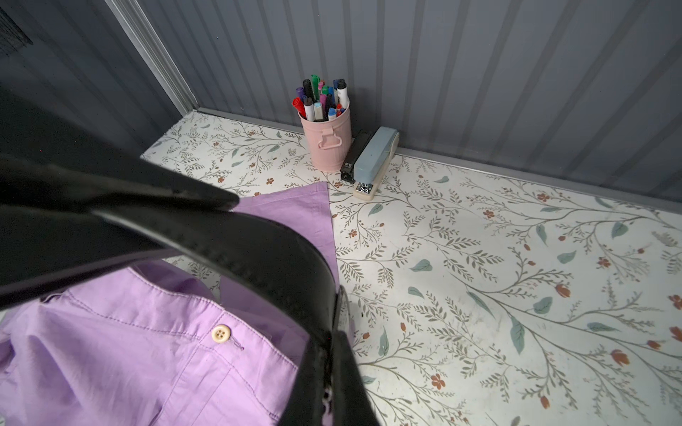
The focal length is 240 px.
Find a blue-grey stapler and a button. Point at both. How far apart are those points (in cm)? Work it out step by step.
Blue-grey stapler: pixel (375, 158), depth: about 40.8 cm
Button: pixel (221, 333), depth: about 21.4 cm
Difference in the image plane: about 25.3 cm
Depth difference = 40.8 - 21.4 = 19.4 cm
Distance = sqrt(difference in the image plane^2 + depth difference^2) = sqrt(25.3^2 + 19.4^2) = 31.9 cm
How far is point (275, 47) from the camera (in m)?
0.484
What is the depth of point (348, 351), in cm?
8.1
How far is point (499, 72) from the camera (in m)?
0.350
